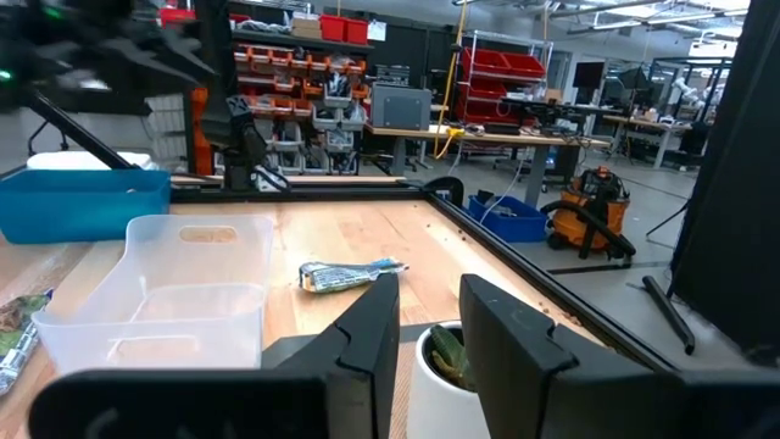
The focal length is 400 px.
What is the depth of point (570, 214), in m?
2.770
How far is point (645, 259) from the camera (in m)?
2.814
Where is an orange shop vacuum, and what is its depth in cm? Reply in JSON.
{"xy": [591, 206], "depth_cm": 263.0}
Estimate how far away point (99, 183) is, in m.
0.570
